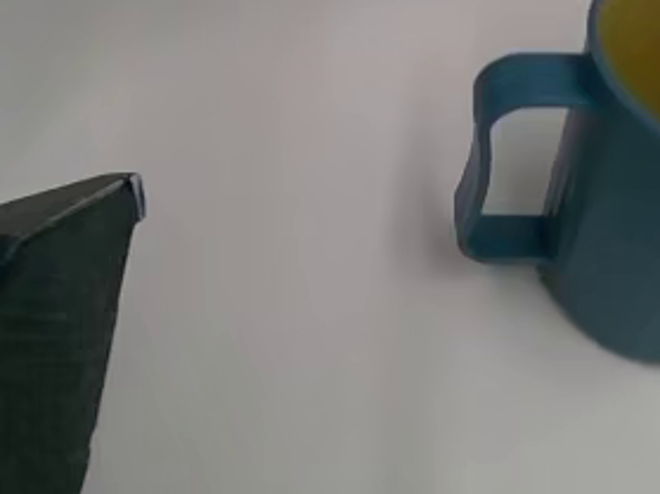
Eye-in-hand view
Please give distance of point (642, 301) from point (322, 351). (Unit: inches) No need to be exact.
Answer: 3 inches
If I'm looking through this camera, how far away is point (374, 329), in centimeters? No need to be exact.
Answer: 27 centimeters
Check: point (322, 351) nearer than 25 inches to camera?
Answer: yep
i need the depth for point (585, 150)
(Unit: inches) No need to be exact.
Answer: 8 inches
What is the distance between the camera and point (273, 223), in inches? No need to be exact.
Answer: 12 inches
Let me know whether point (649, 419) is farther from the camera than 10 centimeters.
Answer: yep
